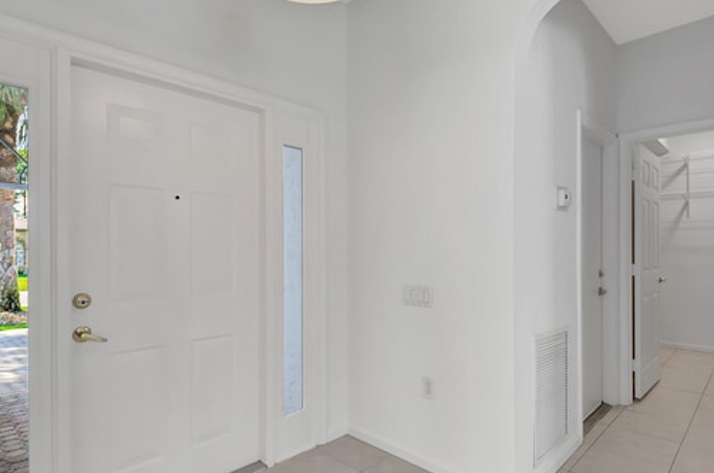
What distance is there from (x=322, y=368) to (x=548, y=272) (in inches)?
57.7

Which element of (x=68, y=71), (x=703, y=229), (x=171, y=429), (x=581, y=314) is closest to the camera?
(x=68, y=71)

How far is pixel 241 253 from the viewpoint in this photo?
93.0 inches

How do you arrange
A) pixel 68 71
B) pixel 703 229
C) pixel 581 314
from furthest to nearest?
pixel 703 229 > pixel 581 314 > pixel 68 71

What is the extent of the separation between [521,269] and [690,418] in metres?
2.13

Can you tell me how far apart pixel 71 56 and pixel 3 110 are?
1.10ft

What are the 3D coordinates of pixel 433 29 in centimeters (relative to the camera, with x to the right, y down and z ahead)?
(43, -115, 236)

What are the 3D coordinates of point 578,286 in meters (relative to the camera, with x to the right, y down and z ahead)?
(1.39, 0.31, 2.61)

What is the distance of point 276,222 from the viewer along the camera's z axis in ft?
7.96

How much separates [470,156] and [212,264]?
4.79 feet

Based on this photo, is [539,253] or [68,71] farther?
[539,253]

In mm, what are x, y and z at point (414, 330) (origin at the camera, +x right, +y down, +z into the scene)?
(337, 544, 2425)

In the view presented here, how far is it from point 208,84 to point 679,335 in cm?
575

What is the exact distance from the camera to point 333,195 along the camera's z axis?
2773mm

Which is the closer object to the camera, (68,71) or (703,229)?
(68,71)

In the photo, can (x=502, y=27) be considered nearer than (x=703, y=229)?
Yes

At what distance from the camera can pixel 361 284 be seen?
275 centimetres

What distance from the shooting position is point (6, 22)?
1.64 m

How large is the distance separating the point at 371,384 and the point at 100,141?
1.98 m

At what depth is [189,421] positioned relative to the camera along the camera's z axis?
2.16 metres

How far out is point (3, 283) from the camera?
64.3 inches

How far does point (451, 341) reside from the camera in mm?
2247

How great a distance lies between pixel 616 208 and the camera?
10.7ft
